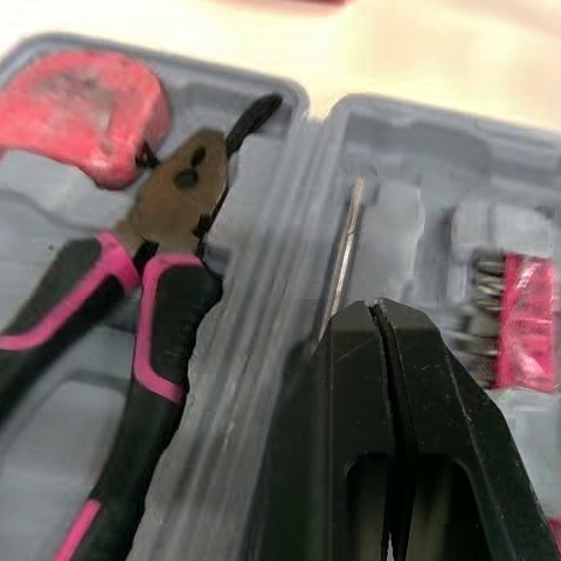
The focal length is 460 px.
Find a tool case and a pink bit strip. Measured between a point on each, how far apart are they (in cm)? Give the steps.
Tool case: at (459, 186), depth ≈ 17.8 cm
Pink bit strip: at (113, 263), depth ≈ 13.4 cm
Offset across the image ≈ 11.8 cm
Depth offset = 17.8 − 13.4 = 4.4 cm
Distance = √(offset across the image² + depth offset²) = √(11.8² + 4.4²) = 12.6 cm
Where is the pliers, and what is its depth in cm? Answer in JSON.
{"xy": [150, 250], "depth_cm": 14.3}
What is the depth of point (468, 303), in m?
0.15
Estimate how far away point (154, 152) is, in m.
0.17
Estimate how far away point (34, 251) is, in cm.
14.3
